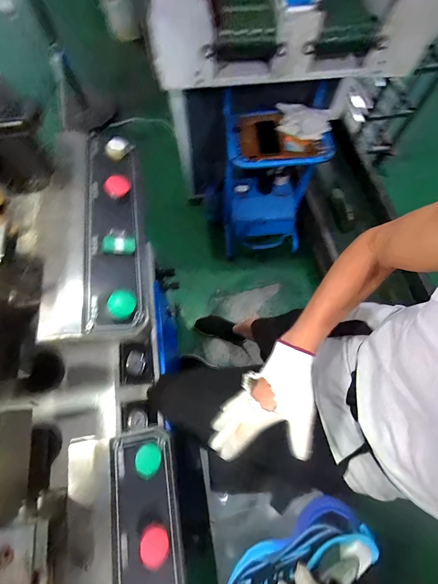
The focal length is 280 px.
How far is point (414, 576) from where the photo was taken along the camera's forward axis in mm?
411

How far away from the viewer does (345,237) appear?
1.409m

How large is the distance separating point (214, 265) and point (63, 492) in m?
1.247

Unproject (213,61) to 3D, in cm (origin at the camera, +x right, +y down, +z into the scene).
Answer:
(-1.6, -63.4, 76.1)

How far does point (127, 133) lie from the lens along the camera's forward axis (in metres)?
2.118

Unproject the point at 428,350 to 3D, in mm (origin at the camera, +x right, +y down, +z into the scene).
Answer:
(197, 55, 260)

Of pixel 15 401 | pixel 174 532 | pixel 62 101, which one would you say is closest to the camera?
pixel 174 532

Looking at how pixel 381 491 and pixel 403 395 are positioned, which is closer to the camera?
pixel 403 395

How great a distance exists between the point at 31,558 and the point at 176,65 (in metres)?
1.040

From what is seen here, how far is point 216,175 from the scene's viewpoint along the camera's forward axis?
1.580 meters

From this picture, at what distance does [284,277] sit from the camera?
1483 millimetres

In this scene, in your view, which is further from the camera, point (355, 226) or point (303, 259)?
point (303, 259)

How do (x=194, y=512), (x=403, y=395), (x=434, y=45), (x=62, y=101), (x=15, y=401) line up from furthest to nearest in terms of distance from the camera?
(x=62, y=101) > (x=434, y=45) > (x=194, y=512) > (x=15, y=401) > (x=403, y=395)

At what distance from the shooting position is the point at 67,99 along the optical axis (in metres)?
1.802

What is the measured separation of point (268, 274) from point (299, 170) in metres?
0.526

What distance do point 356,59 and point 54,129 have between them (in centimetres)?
199.6

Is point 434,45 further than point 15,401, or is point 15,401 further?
point 434,45

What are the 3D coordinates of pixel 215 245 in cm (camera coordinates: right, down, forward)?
(-2.1, -25.8, 154.0)

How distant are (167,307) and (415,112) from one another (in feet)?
5.937

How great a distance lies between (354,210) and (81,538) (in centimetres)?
147.3

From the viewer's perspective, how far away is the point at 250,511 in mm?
555

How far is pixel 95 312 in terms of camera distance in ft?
1.396

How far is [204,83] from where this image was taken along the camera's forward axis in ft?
2.643
